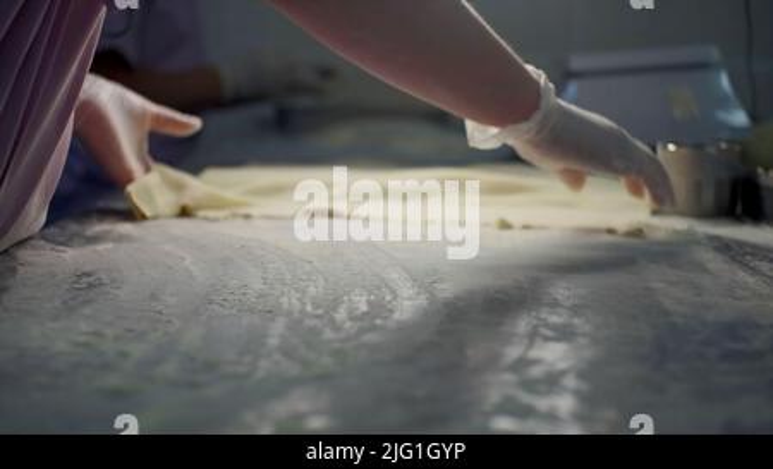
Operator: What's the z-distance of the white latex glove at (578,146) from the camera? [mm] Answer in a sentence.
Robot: Seen from the camera, the white latex glove at (578,146) lies at a depth of 1048 mm.
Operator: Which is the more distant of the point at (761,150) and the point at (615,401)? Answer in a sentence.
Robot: Comparing how far the point at (761,150) and the point at (615,401) are from the camera, the farther is the point at (761,150).
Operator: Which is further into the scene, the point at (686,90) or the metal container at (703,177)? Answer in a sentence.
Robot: Of the pair the point at (686,90) and the metal container at (703,177), the one farther out is the point at (686,90).
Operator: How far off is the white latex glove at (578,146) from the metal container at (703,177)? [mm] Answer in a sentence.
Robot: The real-world distance between the metal container at (703,177) and the white latex glove at (578,146) is approximately 243 mm.
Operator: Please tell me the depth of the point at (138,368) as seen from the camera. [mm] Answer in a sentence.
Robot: The camera depth at the point at (138,368) is 792 mm.
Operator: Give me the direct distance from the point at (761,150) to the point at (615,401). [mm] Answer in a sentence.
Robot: The distance separating the point at (761,150) and the point at (615,401) is roughly 621 mm.
